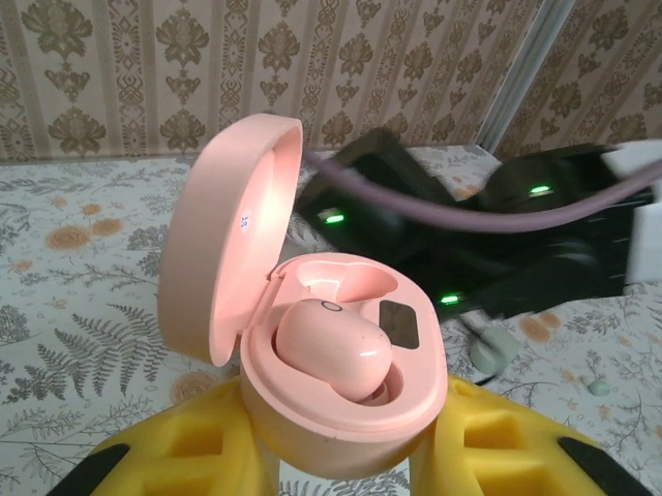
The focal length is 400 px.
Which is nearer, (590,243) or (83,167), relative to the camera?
(590,243)

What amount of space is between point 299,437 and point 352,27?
705 millimetres

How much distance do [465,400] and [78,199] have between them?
542 mm

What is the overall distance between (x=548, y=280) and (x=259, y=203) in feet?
0.518

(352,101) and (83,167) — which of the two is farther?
(352,101)

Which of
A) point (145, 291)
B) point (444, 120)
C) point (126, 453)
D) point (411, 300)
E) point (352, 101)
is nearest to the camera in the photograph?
point (126, 453)

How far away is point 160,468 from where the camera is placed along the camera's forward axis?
0.057m

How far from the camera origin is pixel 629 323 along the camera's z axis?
564 millimetres

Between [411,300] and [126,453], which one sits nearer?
[126,453]

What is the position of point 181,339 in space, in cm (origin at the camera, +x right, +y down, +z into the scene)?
(-2.6, 1.5, 6.8)

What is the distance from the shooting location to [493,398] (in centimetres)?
7.4

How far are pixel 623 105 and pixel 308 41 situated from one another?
23.22 inches

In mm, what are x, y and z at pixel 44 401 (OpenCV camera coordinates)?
(-226, 119, 311)

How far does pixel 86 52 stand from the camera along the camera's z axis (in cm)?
50.4

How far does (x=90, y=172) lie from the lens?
534 mm

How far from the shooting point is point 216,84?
605mm

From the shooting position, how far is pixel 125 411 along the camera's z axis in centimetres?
32.0

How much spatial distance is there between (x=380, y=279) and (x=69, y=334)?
1.184 ft

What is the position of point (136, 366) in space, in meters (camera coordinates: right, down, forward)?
(-0.174, 0.103, 0.350)

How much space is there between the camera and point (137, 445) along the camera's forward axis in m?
0.062

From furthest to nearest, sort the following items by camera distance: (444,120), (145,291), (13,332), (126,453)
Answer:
(444,120), (145,291), (13,332), (126,453)

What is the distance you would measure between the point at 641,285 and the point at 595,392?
0.304m

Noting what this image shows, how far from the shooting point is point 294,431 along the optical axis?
0.062 metres
